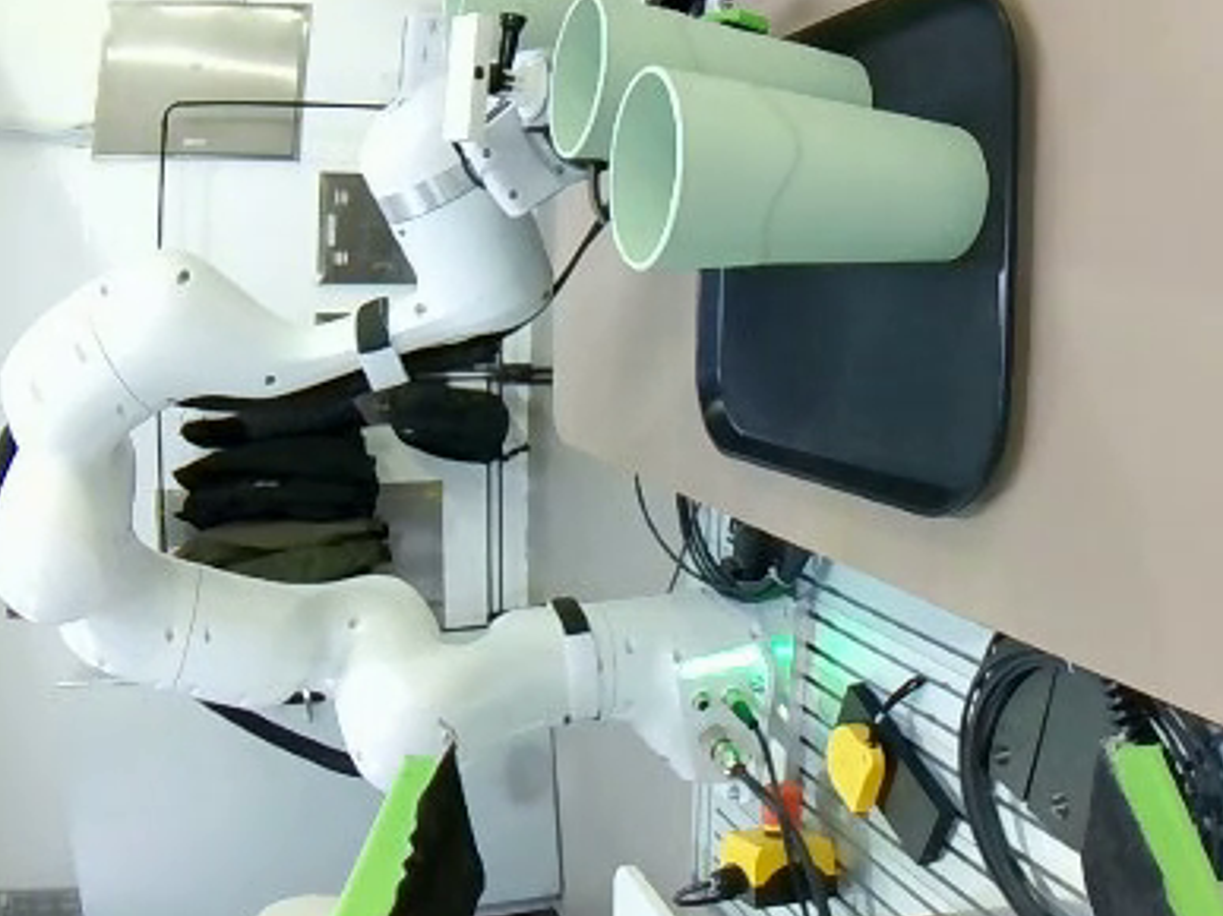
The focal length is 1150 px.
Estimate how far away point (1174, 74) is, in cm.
40.5
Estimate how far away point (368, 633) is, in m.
0.917
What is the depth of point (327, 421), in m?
3.921
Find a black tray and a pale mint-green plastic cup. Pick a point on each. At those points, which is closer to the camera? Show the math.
Black tray: pixel (848, 377), depth ≈ 63.8 cm
Pale mint-green plastic cup: pixel (734, 175), depth ≈ 44.8 cm
Depths: 44.8 < 63.8
Closer to the camera: pale mint-green plastic cup
